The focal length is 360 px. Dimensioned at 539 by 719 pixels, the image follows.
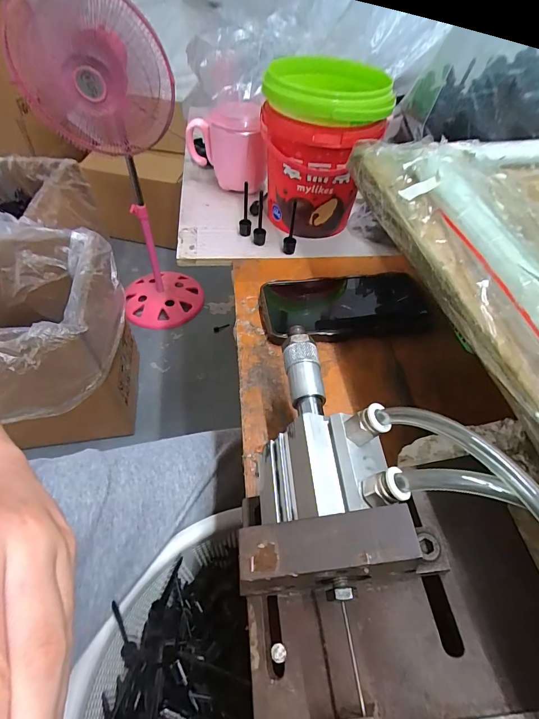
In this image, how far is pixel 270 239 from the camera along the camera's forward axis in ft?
1.46

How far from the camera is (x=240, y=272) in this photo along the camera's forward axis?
405mm

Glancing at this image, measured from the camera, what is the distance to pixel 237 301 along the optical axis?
1.228 feet

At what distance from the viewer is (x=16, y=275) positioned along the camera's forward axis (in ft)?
2.75

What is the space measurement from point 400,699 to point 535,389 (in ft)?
0.49

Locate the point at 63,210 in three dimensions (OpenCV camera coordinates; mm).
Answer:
(-612, -441, 1070)

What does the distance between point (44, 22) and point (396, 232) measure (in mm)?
922

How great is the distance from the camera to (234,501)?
42.1cm

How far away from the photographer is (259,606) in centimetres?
19.5

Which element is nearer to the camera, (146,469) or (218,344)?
(146,469)

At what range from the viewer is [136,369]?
45.09 inches

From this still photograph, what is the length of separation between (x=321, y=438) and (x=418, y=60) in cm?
50.2

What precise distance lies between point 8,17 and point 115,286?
1.858 ft

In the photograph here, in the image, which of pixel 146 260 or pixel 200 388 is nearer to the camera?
pixel 200 388

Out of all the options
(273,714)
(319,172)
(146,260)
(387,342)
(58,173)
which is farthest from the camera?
(146,260)

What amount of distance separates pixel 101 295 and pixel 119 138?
0.42 meters

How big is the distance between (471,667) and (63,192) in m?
1.32

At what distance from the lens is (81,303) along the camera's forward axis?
726 mm

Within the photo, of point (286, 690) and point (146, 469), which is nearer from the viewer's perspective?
point (286, 690)

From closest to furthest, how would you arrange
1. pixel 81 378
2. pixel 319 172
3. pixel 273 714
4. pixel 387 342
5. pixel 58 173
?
pixel 273 714
pixel 387 342
pixel 319 172
pixel 81 378
pixel 58 173

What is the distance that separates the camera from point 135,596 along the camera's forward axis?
1.210ft

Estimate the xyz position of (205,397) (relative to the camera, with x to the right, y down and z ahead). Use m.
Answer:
(-0.205, 0.122, 1.158)

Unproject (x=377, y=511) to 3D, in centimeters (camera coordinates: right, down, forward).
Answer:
(4.3, 6.1, 14.4)
